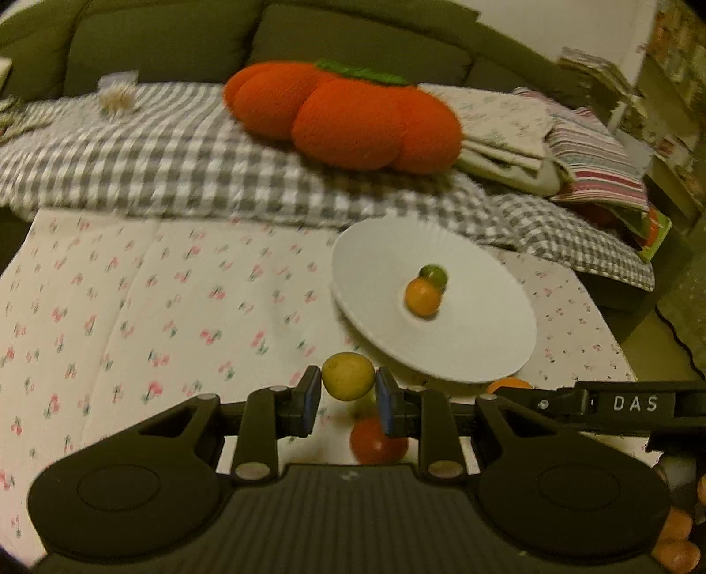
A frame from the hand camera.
Input: how far away is the green fruit at (435, 273) from the camera in this shot
[cm]
Output: 32.4
Input: What's the camera depth reading for the small orange fruit at (422, 297) in cm?
Output: 29.7
Input: How wide is the small orange fruit at (422, 297) from the gripper's point of view in cm?
Output: 3.7
Input: Where along the depth axis is the yellow-green fruit at (347, 373), counting from the camera in cm?
Output: 15.5
Input: What distance separates the big orange pumpkin cushion from the camera in cm?
Output: 32.8
Input: how far away is the white ribbed plate from the camera in this shot
[cm]
Output: 30.0
